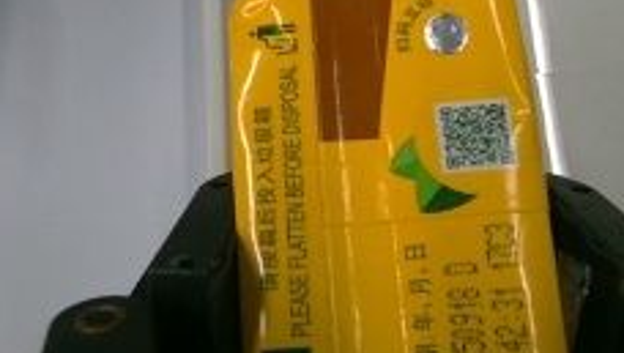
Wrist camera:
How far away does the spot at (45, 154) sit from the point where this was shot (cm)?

~19.8cm.

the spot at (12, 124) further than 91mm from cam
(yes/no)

Yes.

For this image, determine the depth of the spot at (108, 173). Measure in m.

~0.195m.

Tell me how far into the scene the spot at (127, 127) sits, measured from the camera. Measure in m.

~0.198m.

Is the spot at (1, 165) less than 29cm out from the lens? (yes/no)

Yes.

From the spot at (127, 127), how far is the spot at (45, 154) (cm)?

~2.8cm.

